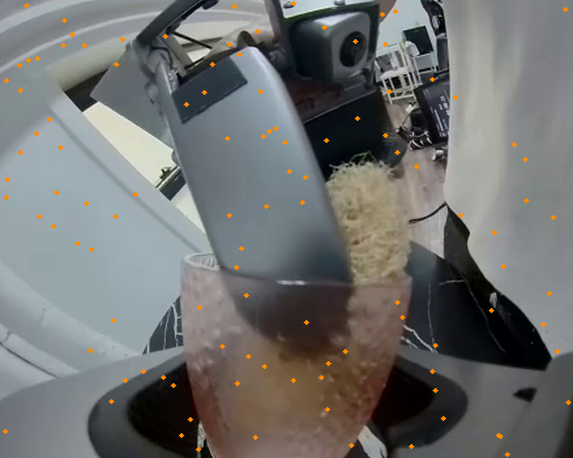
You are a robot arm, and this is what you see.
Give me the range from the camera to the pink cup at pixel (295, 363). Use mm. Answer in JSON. {"value_mm": 58}
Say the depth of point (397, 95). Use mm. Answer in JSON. {"value_mm": 2440}
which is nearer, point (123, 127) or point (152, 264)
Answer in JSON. {"value": "point (152, 264)"}
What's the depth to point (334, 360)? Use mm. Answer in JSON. {"value_mm": 59}
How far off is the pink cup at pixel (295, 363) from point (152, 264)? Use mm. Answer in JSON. {"value_mm": 921}
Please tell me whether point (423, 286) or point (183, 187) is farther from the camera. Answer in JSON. {"value": "point (183, 187)"}
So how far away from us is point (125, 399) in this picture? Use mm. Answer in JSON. {"value_mm": 38}
